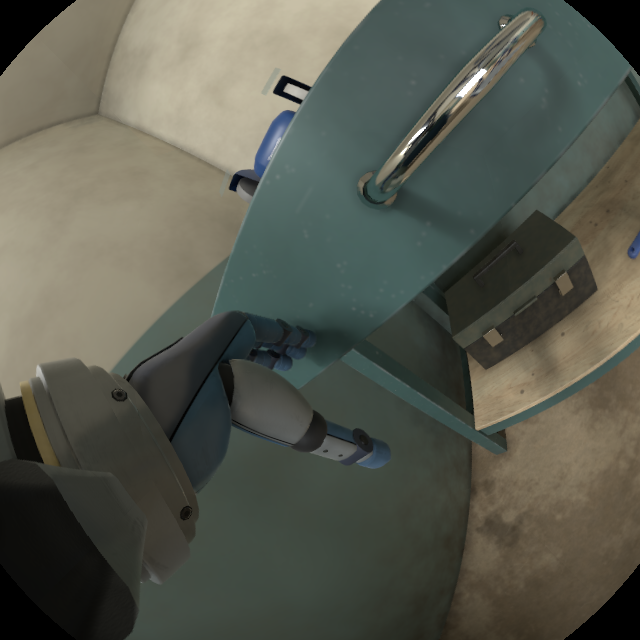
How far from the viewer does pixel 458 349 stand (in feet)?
3.261

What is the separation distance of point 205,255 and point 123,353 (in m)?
0.321

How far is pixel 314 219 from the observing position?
0.129 meters

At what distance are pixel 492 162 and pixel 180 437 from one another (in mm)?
160

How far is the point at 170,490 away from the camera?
0.114 feet

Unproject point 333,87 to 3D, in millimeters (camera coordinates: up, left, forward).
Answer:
(111, -6, 78)

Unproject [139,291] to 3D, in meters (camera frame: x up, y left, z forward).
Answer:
(0.060, 0.377, 0.406)

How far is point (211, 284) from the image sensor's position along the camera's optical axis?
0.517 meters

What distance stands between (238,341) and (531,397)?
62.0cm

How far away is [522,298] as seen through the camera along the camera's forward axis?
1.344 feet

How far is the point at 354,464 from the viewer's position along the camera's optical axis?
44.4cm

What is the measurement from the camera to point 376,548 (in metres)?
0.338

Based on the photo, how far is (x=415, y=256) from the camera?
12.5 centimetres

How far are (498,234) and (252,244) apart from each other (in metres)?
0.919

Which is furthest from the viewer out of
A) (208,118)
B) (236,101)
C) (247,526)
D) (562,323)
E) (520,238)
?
(208,118)

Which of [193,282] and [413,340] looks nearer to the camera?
[193,282]

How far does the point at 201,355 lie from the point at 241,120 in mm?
1022

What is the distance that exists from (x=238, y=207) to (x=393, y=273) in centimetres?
77.1

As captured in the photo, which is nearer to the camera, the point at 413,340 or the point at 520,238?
the point at 520,238

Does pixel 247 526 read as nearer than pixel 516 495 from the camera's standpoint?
Yes

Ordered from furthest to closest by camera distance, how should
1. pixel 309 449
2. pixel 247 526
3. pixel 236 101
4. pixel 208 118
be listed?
pixel 208 118 → pixel 236 101 → pixel 247 526 → pixel 309 449

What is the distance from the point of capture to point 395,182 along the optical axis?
0.072 metres

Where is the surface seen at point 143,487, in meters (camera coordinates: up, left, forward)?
(-0.030, 0.032, 0.028)
